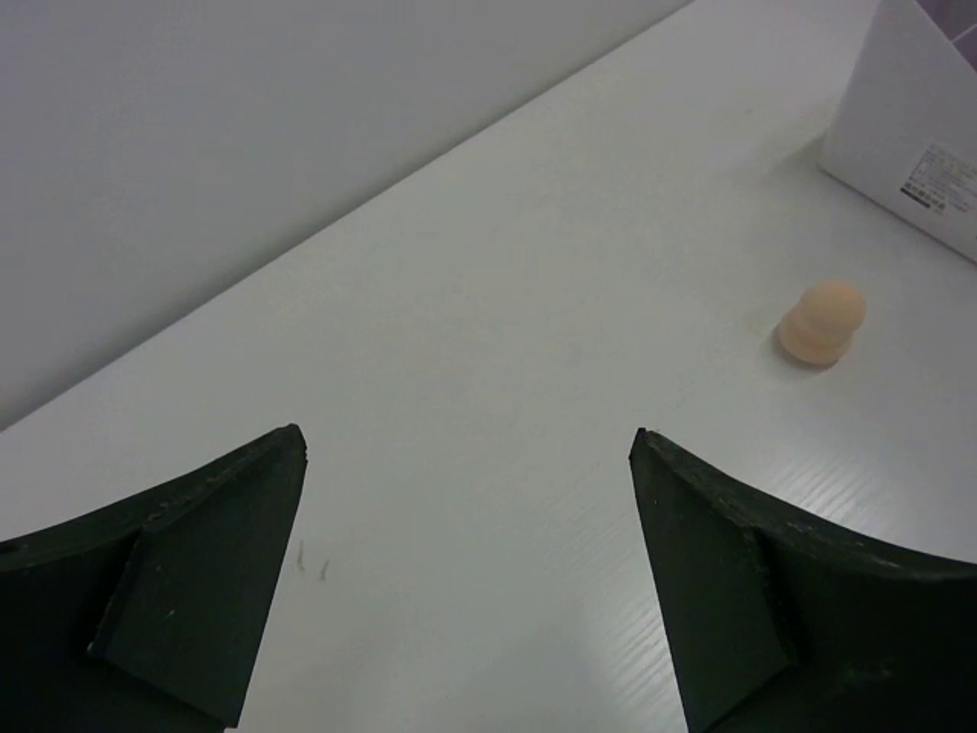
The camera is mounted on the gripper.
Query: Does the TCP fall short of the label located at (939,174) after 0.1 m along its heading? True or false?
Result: true
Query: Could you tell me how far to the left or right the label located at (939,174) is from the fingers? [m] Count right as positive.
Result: 0.285
